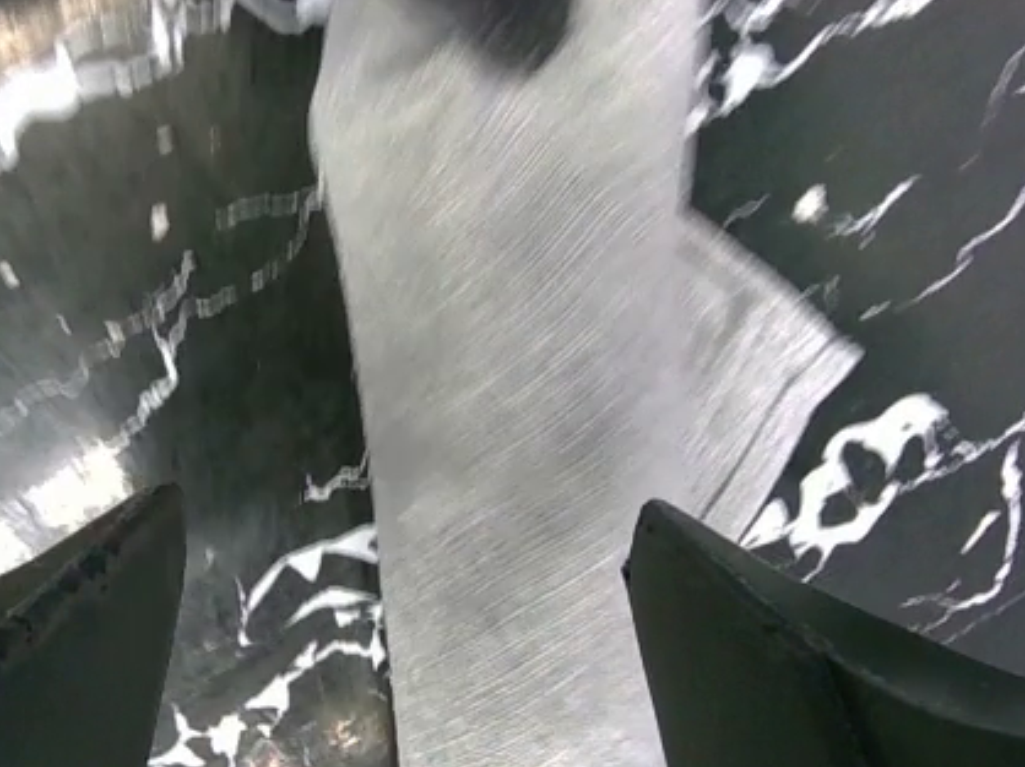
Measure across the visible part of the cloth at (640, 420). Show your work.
True span ≈ 10.0 cm
Opposite edges: (370, 453), (821, 398)
Span in the image = √((821 - 370)² + (453 - 398)²) = 454 px
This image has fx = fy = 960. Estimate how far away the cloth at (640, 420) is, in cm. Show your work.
Depth = focal length · true span / span in the image = 960 · 10.0 / 454 = 21.1 cm
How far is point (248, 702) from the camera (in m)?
0.209
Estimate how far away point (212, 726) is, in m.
0.209
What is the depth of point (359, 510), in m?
0.202
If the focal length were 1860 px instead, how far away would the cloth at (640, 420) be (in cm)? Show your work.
Depth = focal length · true span / span in the image = 1860 · 10.0 / 454 = 41.0 cm
